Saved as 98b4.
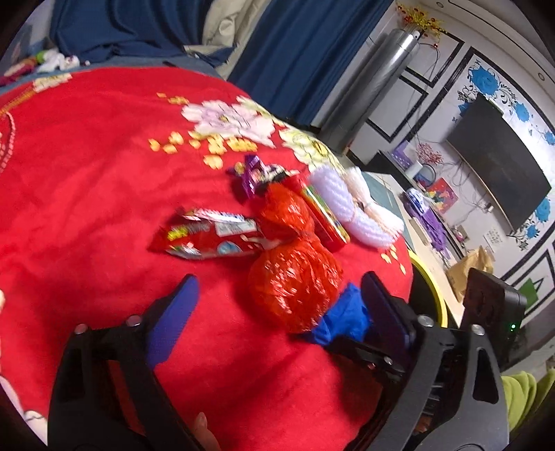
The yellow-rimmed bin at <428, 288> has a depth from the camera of 50.0 cm.
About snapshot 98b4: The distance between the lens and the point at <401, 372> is 10.1 cm.
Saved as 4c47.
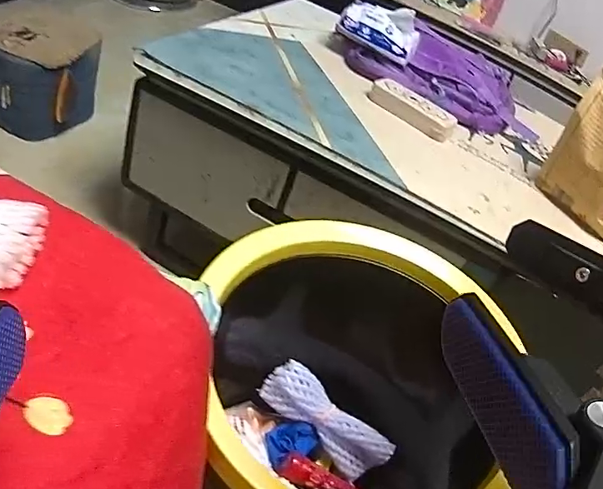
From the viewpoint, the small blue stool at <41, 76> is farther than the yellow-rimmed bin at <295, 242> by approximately 64.4 cm.
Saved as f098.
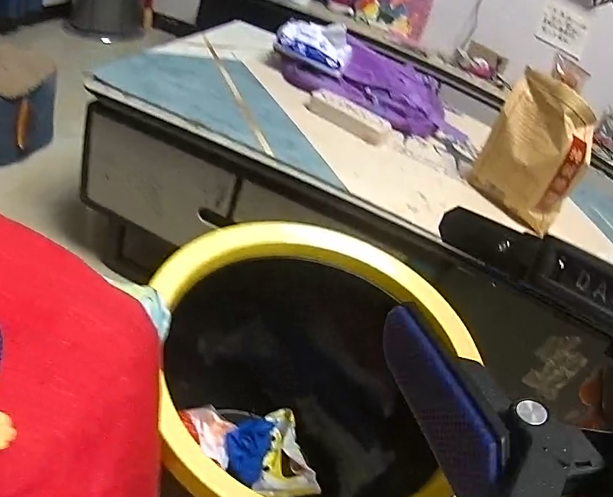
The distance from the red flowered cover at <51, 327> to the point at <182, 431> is 10.2 cm.
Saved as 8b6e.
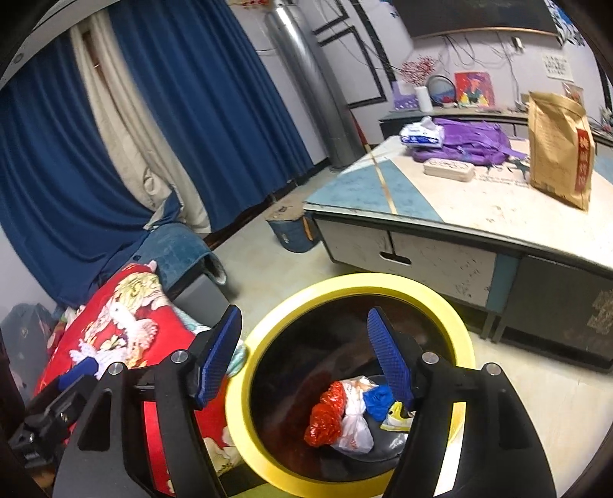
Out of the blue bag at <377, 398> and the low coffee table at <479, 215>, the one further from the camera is the low coffee table.
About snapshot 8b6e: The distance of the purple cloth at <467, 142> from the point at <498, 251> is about 44.5 cm.
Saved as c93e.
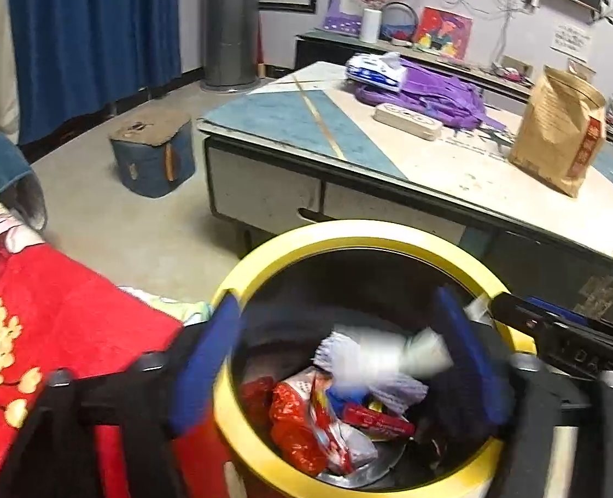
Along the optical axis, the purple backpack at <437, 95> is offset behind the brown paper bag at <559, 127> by 28.2 cm.
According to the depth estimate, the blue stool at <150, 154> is 105.7 cm from the camera.
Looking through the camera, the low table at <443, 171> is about 60.5 cm away.
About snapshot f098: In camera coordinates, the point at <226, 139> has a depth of 69.6 cm.
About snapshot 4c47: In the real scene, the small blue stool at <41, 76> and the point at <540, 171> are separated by 109.9 cm, point to point.
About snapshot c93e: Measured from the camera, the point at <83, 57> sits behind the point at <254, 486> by 109.3 cm.
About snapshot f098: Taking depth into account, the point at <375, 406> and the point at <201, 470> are 26.5 cm apart.
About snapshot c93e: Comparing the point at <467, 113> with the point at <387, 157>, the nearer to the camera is the point at <387, 157>.
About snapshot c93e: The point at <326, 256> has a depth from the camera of 33.9 cm.
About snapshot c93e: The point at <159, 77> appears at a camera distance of 179.0 cm.
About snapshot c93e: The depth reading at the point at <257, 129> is 68.0 cm.
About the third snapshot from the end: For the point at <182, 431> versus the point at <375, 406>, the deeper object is the point at <375, 406>.
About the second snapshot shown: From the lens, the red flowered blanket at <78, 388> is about 18.8 cm away.
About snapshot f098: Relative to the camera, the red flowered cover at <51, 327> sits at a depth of 18.2 cm.
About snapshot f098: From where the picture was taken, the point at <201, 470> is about 22.9 cm away.
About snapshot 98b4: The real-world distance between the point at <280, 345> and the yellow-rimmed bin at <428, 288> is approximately 58.9 cm.
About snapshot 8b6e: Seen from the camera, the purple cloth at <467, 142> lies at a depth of 57.7 cm.
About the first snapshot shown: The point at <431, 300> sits 47.9 cm from the camera.
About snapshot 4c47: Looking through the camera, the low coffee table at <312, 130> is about 74.4 cm away.
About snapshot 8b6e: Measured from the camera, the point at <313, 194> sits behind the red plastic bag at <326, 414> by 51.9 cm.
